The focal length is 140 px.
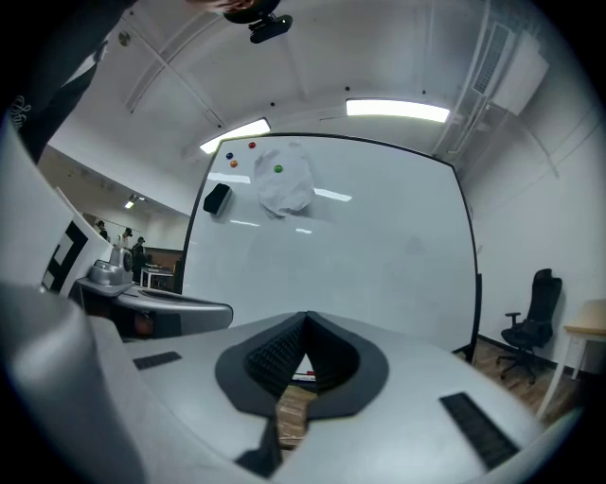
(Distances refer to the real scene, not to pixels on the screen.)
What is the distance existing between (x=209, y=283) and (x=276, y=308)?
23.8 centimetres

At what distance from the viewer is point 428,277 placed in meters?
0.405

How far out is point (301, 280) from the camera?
0.411m

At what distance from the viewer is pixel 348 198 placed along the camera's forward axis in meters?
0.467

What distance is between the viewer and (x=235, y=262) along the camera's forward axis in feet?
1.391

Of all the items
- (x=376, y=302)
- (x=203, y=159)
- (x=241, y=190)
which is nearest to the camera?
(x=376, y=302)

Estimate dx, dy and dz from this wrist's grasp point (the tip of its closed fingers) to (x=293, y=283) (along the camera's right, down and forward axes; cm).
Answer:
(-3.1, 6.6, 30.3)

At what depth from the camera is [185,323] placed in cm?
8.3

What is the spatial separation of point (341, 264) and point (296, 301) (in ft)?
0.561

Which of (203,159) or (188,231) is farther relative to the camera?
(203,159)

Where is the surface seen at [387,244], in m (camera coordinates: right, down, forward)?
(0.267, 0.006, 0.432)

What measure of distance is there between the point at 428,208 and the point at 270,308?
0.684 m

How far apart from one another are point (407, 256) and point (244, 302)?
21.44 inches

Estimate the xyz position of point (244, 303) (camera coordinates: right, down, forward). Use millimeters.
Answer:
(-186, 186, 395)

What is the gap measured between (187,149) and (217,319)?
12.071 feet

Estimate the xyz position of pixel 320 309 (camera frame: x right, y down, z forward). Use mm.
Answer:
(42, 195, 391)

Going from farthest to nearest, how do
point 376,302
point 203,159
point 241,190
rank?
1. point 203,159
2. point 241,190
3. point 376,302

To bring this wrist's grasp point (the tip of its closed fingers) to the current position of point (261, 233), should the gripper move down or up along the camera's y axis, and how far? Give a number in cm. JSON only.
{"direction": "up", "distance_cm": 8.3}

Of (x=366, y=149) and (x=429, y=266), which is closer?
(x=429, y=266)

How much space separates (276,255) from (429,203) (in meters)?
0.625

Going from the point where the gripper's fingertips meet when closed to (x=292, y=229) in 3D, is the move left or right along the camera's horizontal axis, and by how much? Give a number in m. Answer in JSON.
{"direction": "left", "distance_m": 0.037}

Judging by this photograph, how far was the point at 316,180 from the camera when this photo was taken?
483 millimetres

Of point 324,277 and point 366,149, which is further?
point 366,149

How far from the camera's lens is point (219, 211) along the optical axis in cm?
44.2

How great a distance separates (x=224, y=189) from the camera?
44.8 cm

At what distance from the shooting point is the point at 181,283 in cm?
40.2

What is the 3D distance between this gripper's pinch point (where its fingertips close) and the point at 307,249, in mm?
327
